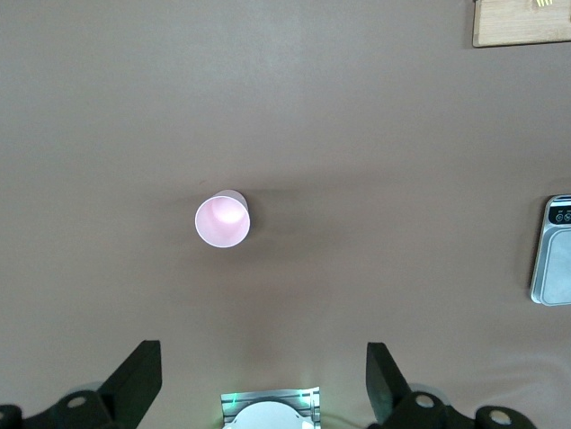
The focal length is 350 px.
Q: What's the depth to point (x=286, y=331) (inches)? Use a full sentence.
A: Looking through the camera, point (x=286, y=331) is about 25.3 inches away.
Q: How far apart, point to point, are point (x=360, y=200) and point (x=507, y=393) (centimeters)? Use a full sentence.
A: A string stretched from point (x=360, y=200) to point (x=507, y=393) would measure 54.1 centimeters.
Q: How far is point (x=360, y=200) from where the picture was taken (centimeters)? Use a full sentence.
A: The distance between the lens and point (x=360, y=200) is 57.4 centimeters.
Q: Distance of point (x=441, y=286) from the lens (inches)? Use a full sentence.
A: Along the camera's viewing axis, point (x=441, y=286) is 24.8 inches out.
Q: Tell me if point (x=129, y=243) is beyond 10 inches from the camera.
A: yep
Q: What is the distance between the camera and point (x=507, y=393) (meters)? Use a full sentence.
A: Measured from the camera, point (x=507, y=393) is 0.714 meters away.
